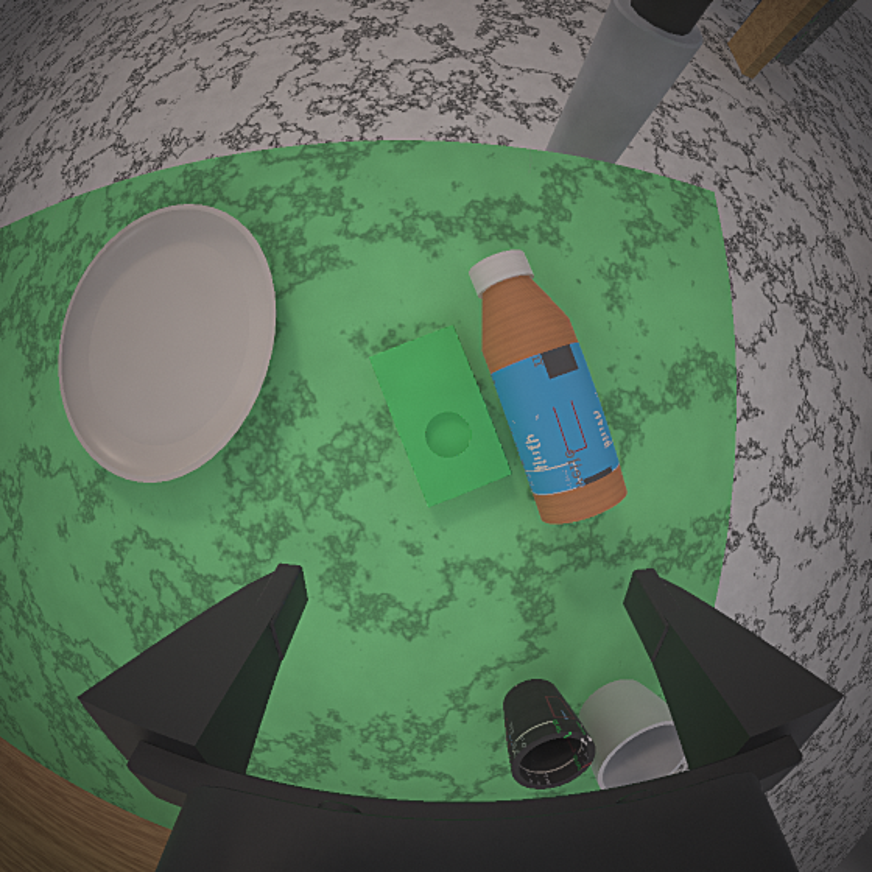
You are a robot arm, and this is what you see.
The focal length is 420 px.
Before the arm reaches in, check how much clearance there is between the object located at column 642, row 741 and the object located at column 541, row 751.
0.9 centimeters
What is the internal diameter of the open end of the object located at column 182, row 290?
16.3 centimeters
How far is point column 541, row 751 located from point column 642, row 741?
8.1 centimeters
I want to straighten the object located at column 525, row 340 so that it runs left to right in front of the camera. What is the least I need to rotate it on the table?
70 degrees
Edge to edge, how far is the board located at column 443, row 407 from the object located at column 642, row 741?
15.7 centimeters
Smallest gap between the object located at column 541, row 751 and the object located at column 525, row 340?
10.6 centimeters
